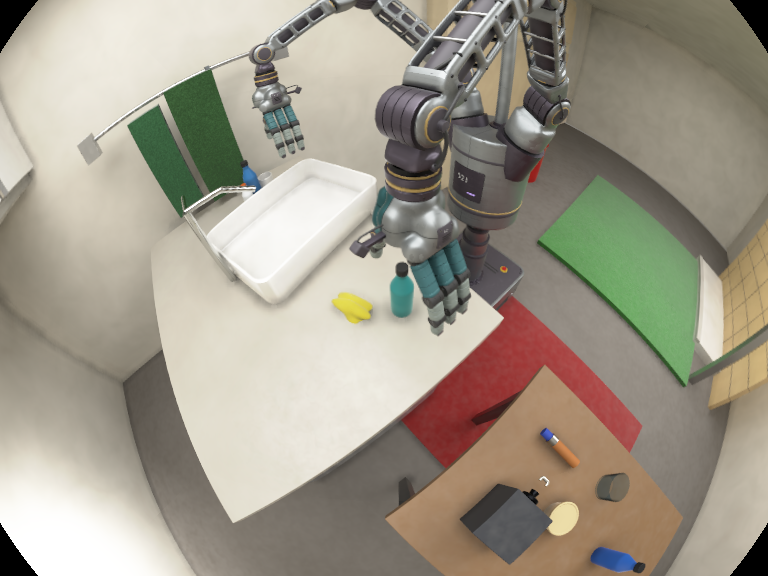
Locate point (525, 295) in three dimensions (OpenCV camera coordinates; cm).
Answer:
(104.9, 5.6, 182.6)

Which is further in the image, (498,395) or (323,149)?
(323,149)

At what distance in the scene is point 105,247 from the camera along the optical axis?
97.1cm

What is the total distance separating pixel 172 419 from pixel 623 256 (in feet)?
13.540

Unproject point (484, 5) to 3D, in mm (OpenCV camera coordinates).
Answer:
(140, -392, 209)

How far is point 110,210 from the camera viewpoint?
0.896m

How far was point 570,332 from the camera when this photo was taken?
163.0cm

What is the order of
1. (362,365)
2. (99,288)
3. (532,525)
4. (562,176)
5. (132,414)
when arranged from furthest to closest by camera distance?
(562,176) → (132,414) → (99,288) → (362,365) → (532,525)

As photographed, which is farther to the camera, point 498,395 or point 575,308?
point 575,308

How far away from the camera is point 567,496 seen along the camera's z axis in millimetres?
479

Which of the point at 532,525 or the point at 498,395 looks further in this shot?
the point at 498,395

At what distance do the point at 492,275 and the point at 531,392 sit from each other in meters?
1.016

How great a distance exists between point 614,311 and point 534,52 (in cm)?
214.8

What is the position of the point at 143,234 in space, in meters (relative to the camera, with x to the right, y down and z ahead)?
(-1.424, -0.317, 1.139)

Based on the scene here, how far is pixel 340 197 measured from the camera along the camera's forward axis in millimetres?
1132

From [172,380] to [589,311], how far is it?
8.408ft

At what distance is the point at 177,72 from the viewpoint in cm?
73.3

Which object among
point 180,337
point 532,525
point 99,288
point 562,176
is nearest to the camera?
point 532,525

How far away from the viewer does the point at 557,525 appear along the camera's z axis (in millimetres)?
401

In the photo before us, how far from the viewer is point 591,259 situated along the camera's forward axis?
1919 mm

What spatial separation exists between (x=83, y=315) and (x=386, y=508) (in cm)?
227.6

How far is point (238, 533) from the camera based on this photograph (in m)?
0.987

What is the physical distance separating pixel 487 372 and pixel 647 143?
5399 millimetres
